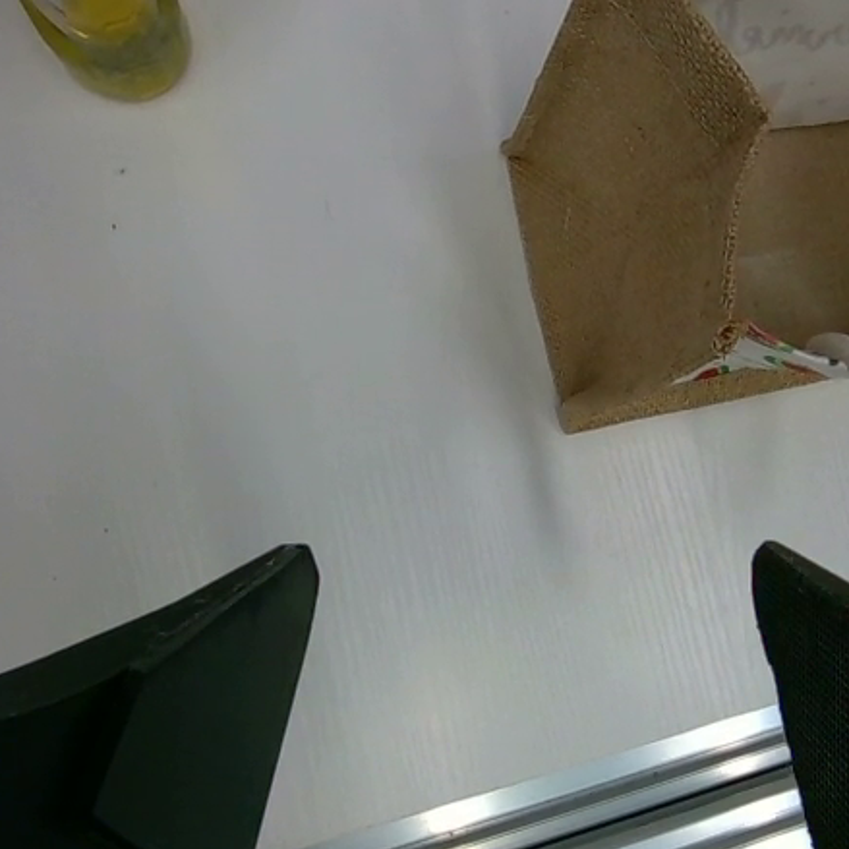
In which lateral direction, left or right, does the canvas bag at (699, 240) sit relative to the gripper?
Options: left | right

right

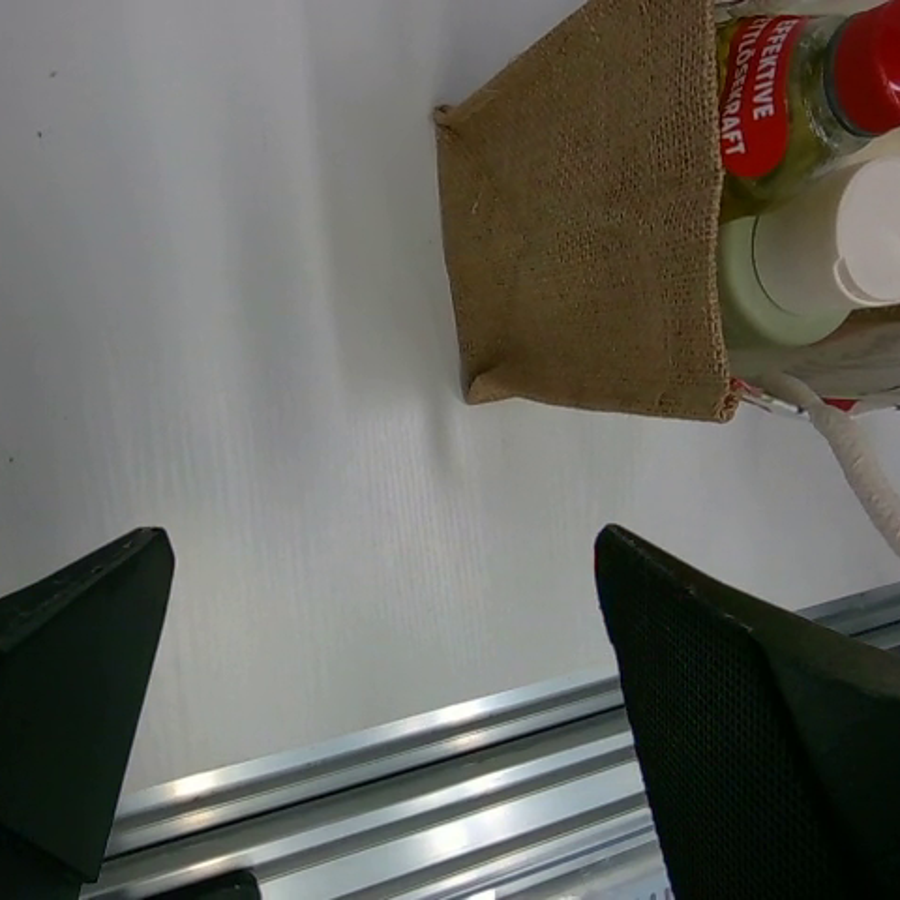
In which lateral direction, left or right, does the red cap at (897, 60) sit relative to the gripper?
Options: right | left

right

